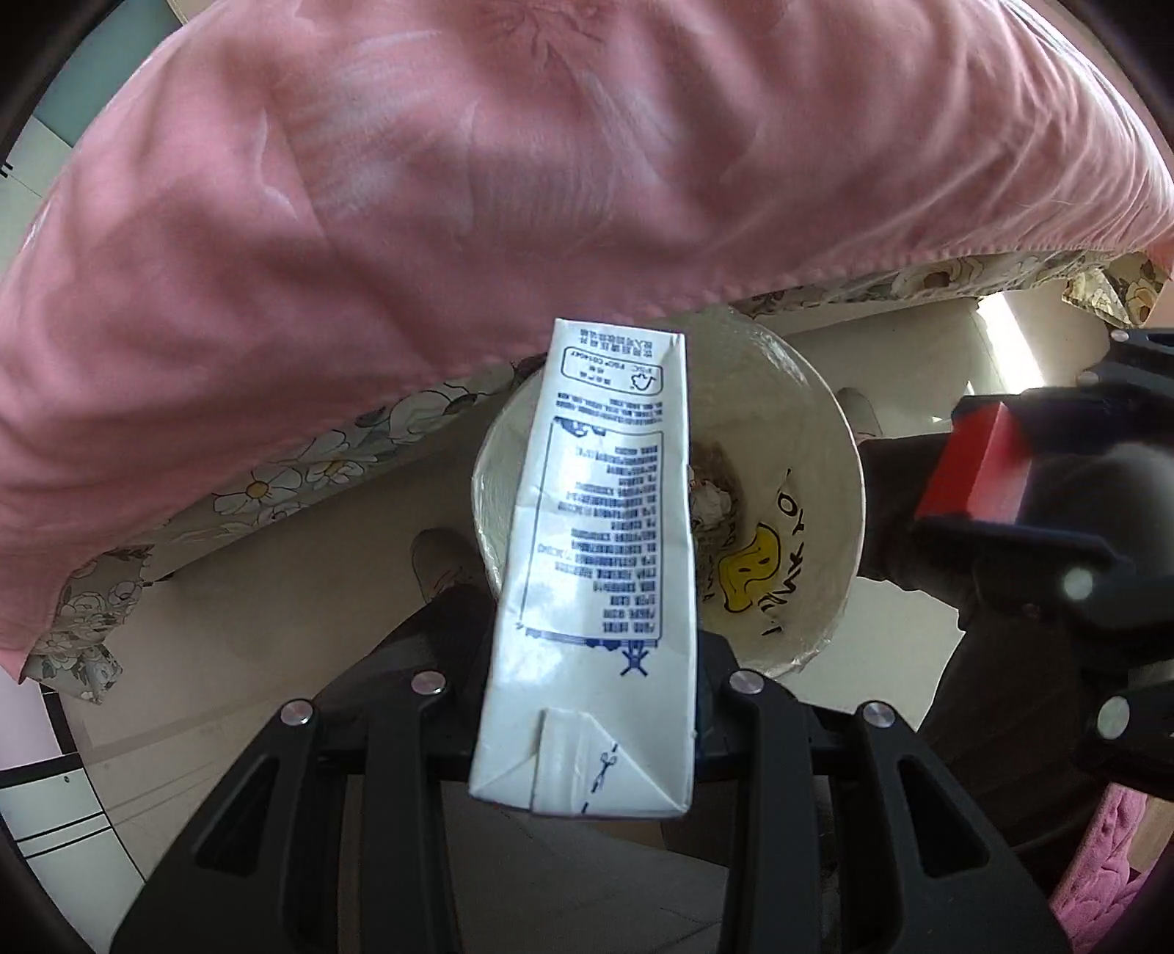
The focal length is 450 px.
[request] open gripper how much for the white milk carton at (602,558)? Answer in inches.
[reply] 1.4 in
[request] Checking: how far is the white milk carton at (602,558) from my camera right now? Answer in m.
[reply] 0.088 m
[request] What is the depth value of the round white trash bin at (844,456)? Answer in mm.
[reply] 266 mm
